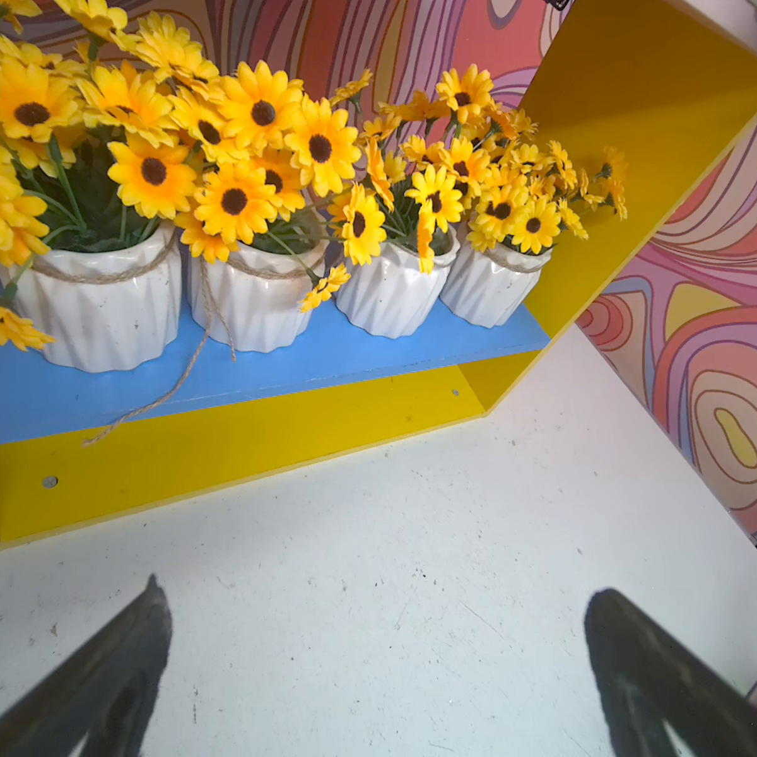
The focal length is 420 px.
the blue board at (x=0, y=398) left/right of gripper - left
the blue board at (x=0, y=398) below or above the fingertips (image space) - above
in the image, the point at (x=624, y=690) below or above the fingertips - below
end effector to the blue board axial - 13.5 centimetres
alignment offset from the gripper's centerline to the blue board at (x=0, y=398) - left: 20.2 centimetres, down: 2.7 centimetres
